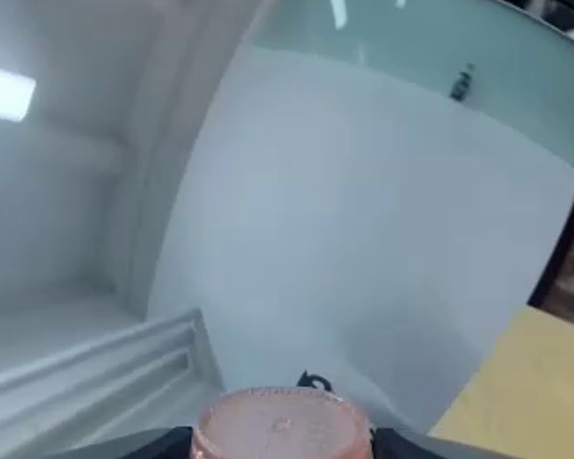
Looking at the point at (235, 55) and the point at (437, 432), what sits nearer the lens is the point at (437, 432).
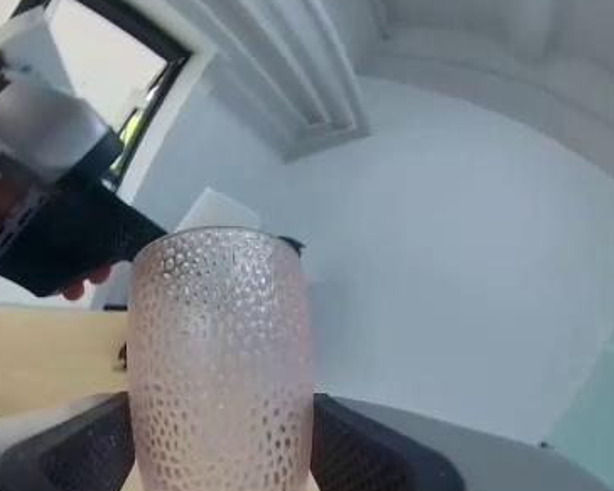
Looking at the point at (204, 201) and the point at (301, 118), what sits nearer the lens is the point at (204, 201).
